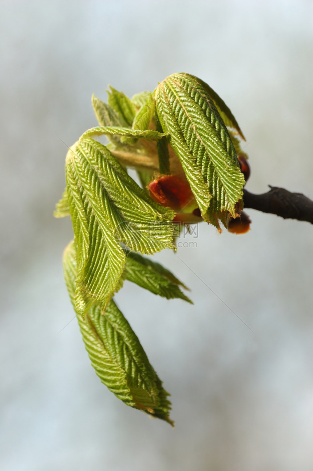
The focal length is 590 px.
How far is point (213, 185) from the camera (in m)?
0.152
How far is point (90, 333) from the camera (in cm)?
18.0
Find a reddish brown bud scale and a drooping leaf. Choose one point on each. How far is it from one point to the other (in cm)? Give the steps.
Reddish brown bud scale: pixel (171, 192), depth ≈ 17.1 cm
Drooping leaf: pixel (118, 352), depth ≈ 17.4 cm
Difference across the image ≈ 4.9 cm
Depth difference = 17.4 − 17.1 = 0.3 cm
Total distance = √(difference across the image² + depth difference²) = √(4.9² + 0.3²) = 4.9 cm
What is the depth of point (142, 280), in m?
0.184
